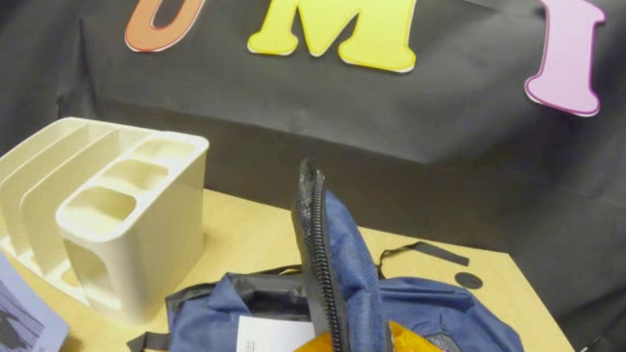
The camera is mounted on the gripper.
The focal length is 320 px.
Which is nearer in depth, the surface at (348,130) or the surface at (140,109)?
The surface at (348,130).
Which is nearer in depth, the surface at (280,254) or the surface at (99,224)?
The surface at (99,224).
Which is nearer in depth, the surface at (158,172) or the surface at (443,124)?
The surface at (158,172).
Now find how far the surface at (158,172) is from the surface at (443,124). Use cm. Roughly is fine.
48 cm.
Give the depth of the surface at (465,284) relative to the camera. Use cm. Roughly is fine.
48 cm.
